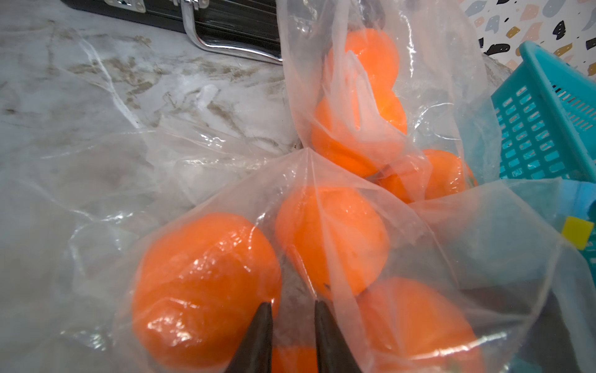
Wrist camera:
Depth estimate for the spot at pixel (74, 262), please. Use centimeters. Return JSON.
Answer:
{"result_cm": 11.8}
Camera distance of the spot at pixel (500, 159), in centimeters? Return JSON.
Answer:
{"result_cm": 22.3}
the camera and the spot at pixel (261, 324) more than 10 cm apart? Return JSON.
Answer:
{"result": false}
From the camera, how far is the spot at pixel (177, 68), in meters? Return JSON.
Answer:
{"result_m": 0.182}
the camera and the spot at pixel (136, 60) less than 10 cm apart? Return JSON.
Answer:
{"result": false}
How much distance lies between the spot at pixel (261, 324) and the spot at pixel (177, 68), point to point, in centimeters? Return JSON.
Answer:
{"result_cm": 20.1}
